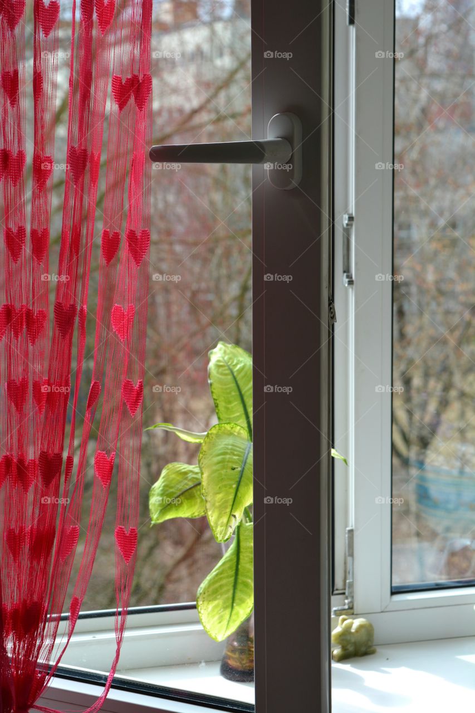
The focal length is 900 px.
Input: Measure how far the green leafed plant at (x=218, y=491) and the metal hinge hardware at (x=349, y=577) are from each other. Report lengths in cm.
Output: 23.1
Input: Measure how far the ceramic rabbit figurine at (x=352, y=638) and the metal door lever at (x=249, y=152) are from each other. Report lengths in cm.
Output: 56.3
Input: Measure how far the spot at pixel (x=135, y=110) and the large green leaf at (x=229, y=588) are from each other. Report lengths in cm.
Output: 51.4
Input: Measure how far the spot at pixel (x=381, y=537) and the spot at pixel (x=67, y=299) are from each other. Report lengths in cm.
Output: 46.9
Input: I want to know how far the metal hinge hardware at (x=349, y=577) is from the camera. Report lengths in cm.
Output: 107.9
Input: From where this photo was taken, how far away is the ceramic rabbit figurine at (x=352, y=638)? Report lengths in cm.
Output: 103.5
